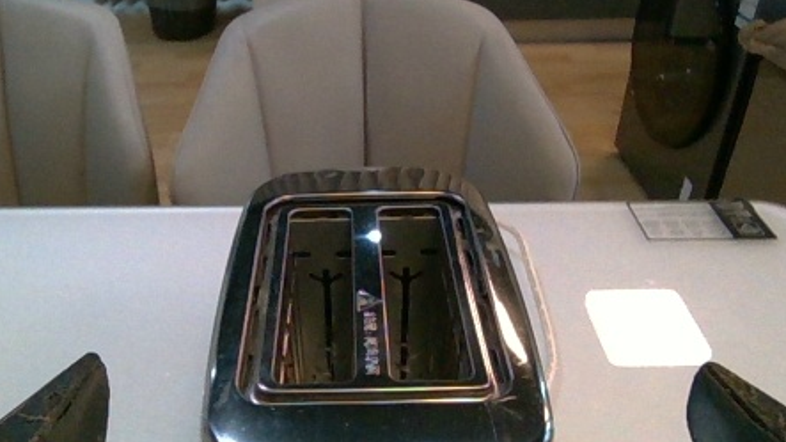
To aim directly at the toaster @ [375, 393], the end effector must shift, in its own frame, down.
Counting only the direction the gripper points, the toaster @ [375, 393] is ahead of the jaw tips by 0.148 meters.
